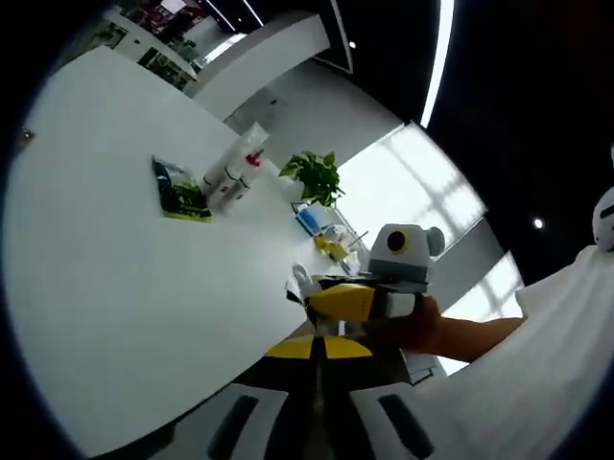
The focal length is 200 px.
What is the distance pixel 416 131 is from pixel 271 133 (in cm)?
218.5

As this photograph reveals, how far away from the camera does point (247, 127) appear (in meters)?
2.829

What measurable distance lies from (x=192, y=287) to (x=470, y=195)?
10.097 feet

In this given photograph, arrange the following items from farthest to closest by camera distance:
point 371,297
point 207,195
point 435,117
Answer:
1. point 435,117
2. point 207,195
3. point 371,297

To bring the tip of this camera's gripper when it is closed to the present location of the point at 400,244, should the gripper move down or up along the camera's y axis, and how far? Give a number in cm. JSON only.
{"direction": "up", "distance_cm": 4.8}

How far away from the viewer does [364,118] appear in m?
2.484

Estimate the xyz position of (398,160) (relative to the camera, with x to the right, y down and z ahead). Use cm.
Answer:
(110.5, -110.9, 241.2)

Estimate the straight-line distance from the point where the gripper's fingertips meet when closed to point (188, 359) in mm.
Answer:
142

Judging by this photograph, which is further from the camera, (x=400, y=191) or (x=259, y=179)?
(x=400, y=191)

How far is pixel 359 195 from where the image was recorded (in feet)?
8.287

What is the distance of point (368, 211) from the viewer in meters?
2.492

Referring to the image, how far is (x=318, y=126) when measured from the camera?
2611 mm

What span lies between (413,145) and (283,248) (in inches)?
105.54

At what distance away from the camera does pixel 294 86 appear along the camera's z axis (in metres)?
2.696

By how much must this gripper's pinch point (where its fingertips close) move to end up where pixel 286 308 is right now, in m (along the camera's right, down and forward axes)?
(-0.057, 0.078, 0.260)

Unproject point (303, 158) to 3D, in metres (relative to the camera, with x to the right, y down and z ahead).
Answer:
(-0.079, -0.524, 1.184)

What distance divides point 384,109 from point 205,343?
3.272 meters

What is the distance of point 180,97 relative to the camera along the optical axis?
22.80 inches

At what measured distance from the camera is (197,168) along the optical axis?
406mm

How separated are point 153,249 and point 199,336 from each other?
0.118 m

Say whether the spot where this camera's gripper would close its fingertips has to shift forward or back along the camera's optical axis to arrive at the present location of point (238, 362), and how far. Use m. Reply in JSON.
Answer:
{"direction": "forward", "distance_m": 0.075}

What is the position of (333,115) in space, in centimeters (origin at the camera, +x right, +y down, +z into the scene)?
(25.1, -188.7, 257.1)

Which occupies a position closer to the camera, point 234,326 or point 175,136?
point 234,326

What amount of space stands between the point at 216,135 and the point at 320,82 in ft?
9.747

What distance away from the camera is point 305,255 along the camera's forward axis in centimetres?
72.4

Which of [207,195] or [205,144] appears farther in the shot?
[205,144]

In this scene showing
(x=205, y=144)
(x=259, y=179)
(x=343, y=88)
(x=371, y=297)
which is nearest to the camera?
(x=371, y=297)
